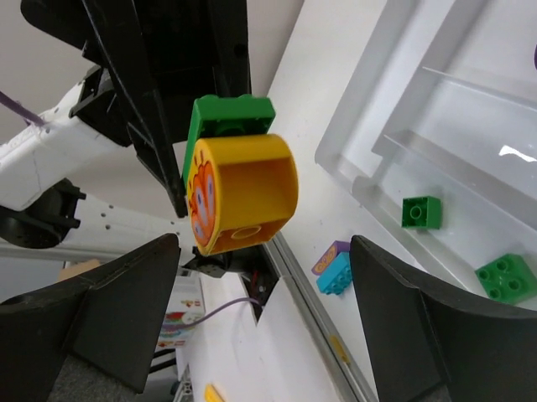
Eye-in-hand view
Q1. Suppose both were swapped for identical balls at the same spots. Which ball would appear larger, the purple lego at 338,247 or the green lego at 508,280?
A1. the green lego

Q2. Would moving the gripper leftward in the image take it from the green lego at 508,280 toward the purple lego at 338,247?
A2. yes

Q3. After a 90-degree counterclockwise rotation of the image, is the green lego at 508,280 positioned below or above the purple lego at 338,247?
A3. above

